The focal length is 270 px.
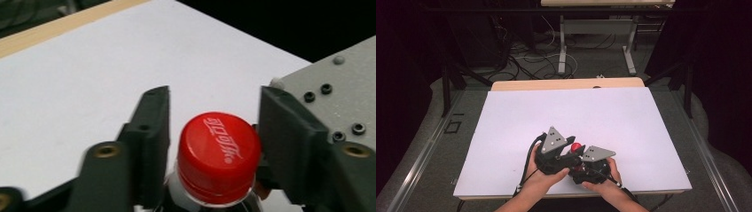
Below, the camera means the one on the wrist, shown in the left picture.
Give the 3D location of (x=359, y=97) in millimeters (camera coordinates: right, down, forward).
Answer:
(67, -3, 102)

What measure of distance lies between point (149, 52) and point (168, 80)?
0.260 ft

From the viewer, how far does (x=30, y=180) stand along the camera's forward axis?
0.30 metres

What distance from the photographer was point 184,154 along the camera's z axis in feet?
0.30

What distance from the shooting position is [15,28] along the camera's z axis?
1573 mm

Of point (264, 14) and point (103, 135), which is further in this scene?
point (264, 14)

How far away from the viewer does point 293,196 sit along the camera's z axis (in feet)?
0.27

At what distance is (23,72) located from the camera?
421 mm

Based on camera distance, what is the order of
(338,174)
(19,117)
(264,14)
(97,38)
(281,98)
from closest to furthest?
(338,174), (281,98), (19,117), (97,38), (264,14)

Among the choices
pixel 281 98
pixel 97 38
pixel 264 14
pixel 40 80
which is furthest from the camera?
pixel 264 14

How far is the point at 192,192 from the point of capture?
0.09 meters

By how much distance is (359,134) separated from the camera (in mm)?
97

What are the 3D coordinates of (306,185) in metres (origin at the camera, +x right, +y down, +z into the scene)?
(0.035, 0.024, 0.079)

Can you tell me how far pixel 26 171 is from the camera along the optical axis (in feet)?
1.00

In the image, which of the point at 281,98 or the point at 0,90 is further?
the point at 0,90

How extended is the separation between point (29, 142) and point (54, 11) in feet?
5.41

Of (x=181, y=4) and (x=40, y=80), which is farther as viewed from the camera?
(x=181, y=4)

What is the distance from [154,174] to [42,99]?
36.0 centimetres

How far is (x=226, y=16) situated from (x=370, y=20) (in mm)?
531

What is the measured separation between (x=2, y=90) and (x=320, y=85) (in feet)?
1.40

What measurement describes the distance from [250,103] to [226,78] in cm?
6.3

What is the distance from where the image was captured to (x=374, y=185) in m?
0.06

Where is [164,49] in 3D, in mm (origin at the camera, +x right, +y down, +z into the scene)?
(-42, -102, 484)
